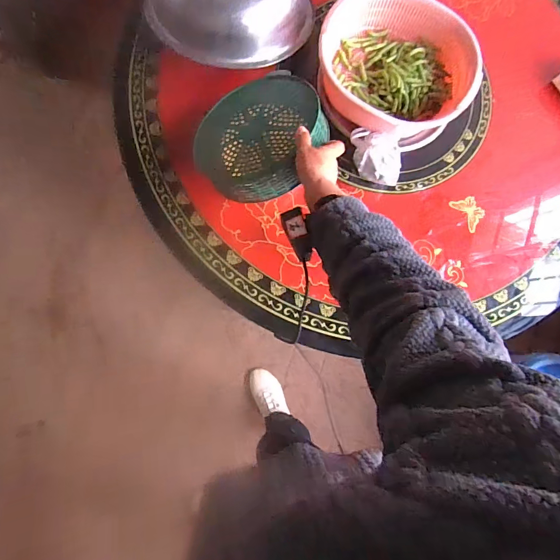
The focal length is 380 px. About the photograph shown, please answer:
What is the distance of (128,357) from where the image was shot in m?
1.249

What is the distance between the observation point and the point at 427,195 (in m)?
0.769

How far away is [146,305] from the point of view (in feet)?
4.171

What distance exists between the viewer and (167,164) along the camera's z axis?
731 millimetres

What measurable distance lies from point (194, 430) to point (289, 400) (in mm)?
318

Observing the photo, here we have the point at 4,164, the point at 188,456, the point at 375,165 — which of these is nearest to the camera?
the point at 375,165

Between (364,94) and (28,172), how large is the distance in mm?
1223

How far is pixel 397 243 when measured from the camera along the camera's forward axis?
40.3 cm

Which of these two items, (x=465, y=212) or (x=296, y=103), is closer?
(x=296, y=103)

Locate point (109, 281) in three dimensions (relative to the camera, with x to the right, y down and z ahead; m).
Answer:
(-0.583, -0.001, 1.281)

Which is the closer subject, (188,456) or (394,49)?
(394,49)

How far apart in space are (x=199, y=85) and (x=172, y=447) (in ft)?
3.363

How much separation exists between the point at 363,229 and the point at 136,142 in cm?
53.6

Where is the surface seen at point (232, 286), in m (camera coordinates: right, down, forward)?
(-0.090, 0.008, 0.715)

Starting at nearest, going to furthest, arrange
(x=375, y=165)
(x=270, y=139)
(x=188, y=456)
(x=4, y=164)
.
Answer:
1. (x=270, y=139)
2. (x=375, y=165)
3. (x=188, y=456)
4. (x=4, y=164)

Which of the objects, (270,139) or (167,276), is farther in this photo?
(167,276)

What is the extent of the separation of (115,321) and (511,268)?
3.766ft

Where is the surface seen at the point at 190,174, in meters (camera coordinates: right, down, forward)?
(-0.176, -0.211, 0.725)

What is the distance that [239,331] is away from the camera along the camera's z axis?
50.70 inches

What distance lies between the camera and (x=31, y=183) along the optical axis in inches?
51.55

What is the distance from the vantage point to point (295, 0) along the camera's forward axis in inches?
26.09

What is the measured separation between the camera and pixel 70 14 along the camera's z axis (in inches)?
50.74

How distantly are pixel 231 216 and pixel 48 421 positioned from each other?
38.89 inches
